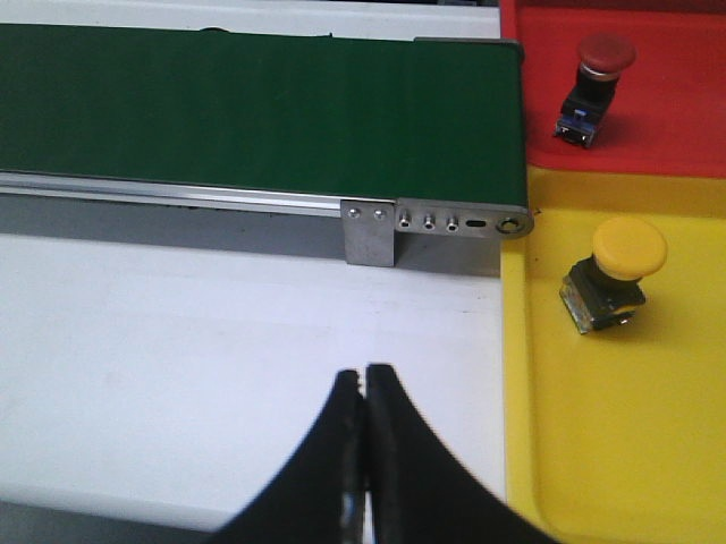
**Question:** To tow the red tray at [664, 125] closer to the centre of the photo, which side of it should the rope be tied to, right or left? Format: JSON
**Answer:** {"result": "left"}

**Question:** Camera's-eye view: which sideways move, left or right, would carry the gripper clear of the yellow button at [629, 246]? Format: JSON
**Answer:** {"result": "left"}

**Question:** Suppose the red button at [606, 53] were carried across to the other side of the gripper. Would the gripper then be to the right of it, as the camera sees it? Format: JSON
**Answer:** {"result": "yes"}

**Question:** Where should a highlight box go to cover the red tray at [664, 125], left or right? Format: JSON
**Answer:** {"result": "right"}

